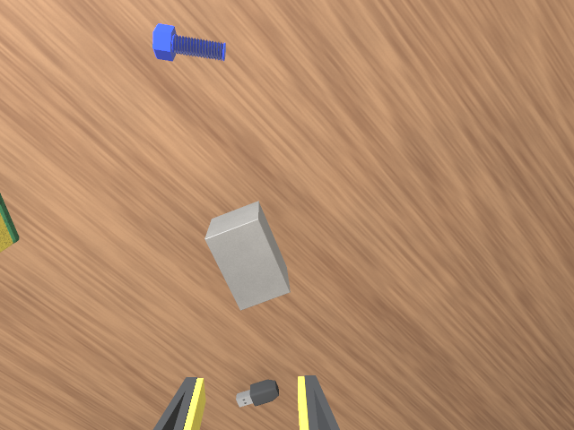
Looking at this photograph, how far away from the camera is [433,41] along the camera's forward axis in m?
0.224

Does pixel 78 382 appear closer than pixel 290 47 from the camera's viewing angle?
No

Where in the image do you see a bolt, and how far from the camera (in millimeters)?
[183,45], 206 millimeters

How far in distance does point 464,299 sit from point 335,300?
9.8 cm

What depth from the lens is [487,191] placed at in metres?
0.258

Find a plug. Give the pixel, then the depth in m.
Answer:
[258, 393], 0.287 m

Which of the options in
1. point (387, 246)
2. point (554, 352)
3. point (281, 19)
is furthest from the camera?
point (554, 352)

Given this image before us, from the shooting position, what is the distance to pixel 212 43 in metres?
0.208

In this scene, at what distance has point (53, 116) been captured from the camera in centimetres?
22.4

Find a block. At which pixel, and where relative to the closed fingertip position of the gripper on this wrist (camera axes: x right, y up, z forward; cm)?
(247, 255), offset (-1.1, 3.6, 9.3)

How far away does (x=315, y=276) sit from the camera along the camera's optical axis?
0.271 m

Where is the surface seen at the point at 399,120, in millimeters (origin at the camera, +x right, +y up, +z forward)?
(71, 59, 238)

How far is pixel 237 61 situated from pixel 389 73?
0.300ft

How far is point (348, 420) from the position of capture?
0.319 m

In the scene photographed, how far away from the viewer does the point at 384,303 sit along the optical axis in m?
0.283

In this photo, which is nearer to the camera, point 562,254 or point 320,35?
point 320,35

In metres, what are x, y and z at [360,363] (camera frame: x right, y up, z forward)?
(0.058, -0.117, 0.300)

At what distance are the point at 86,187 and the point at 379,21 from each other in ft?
0.670

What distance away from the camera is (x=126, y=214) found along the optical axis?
247mm

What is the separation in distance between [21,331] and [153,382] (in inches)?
3.97
